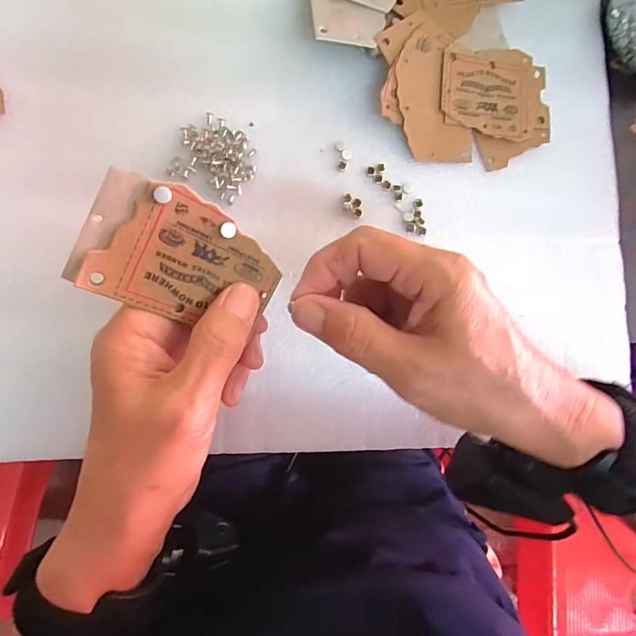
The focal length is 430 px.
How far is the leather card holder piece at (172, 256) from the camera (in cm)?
18.9
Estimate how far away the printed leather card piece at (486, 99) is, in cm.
29.8
